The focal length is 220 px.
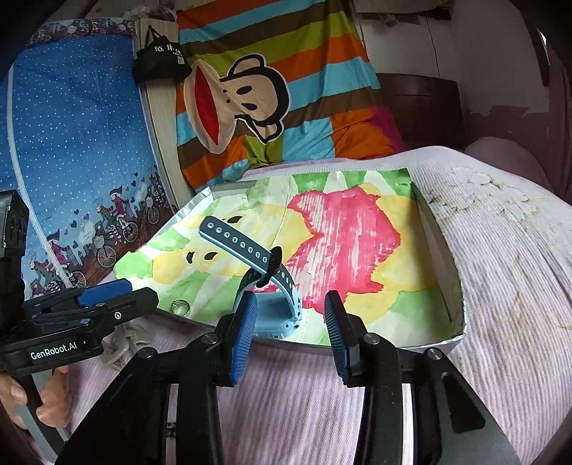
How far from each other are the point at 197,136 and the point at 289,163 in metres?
0.61

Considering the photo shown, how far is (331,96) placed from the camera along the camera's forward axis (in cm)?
106.4

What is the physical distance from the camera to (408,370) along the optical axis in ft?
0.20

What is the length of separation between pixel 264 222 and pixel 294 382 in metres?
0.22

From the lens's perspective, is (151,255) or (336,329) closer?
(336,329)

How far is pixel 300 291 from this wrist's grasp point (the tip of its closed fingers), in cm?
7.6

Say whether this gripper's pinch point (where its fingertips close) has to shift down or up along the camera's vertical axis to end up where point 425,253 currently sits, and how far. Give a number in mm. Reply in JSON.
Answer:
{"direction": "up", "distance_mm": 23}

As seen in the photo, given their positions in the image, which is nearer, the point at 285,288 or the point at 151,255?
the point at 285,288

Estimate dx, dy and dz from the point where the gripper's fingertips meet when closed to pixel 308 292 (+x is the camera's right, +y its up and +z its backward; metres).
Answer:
(0.019, -0.011, -0.072)

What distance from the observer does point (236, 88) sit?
44.39 inches

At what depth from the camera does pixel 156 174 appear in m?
1.02

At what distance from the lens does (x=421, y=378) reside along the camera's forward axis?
0.189ft

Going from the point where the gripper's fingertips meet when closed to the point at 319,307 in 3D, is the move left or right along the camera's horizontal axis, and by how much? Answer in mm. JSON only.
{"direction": "right", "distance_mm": 27}

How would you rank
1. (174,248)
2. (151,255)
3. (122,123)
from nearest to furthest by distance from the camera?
(151,255), (174,248), (122,123)

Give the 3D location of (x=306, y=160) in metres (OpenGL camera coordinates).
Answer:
(0.096, 0.409, -1.054)

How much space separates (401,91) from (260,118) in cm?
95.9

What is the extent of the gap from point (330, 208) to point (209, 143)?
1.12 m

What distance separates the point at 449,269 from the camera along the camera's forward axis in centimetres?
15.5

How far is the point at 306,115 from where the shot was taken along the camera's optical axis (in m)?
1.12

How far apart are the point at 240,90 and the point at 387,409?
1.52m

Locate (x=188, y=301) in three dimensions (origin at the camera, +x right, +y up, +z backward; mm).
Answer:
(-107, -64, -213)

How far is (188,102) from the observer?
42.87 inches

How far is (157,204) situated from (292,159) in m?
0.76

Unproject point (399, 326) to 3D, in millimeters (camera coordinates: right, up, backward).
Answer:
(91, -69, -153)

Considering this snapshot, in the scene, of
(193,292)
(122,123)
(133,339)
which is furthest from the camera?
(122,123)

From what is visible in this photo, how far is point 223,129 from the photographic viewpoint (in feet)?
3.65

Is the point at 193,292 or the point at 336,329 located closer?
the point at 336,329
